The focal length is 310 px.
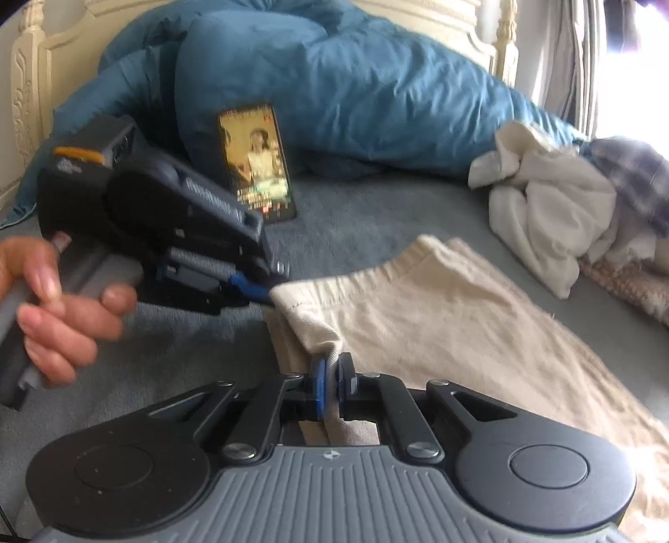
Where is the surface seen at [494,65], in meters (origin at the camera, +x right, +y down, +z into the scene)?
(0.691, -0.953, 0.948)

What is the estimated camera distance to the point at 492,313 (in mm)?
185

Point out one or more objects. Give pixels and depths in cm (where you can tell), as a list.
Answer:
- blue duvet [356, 84]: 36.7 cm
- cream headboard [25, 84]
- phone [255, 163]: 35.2 cm

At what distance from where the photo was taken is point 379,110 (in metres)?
0.395

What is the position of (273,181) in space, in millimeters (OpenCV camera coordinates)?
(-72, -131, 363)

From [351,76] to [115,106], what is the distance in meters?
0.357

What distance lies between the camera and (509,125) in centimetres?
38.0

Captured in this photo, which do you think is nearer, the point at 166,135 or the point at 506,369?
the point at 506,369

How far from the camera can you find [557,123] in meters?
0.549

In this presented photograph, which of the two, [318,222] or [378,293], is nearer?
[378,293]

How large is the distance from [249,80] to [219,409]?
40.2cm

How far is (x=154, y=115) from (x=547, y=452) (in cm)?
55.4

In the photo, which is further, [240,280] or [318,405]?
[240,280]

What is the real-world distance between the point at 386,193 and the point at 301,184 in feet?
0.415

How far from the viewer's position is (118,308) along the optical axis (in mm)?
132

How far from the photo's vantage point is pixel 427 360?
0.163 metres

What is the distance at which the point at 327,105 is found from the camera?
0.371 m

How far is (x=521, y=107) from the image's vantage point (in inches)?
19.90
